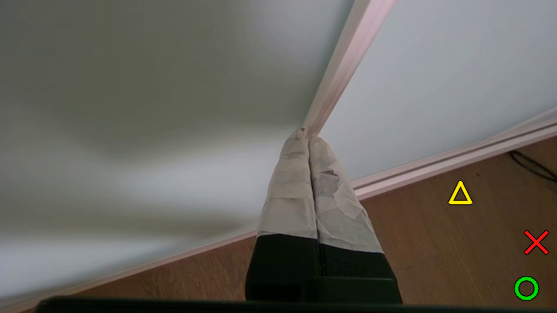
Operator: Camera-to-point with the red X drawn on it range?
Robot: 92.1 cm
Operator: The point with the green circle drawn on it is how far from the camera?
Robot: 86.3 cm
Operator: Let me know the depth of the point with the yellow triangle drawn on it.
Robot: 94.9 cm
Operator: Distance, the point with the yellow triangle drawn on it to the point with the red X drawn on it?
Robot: 28.7 cm
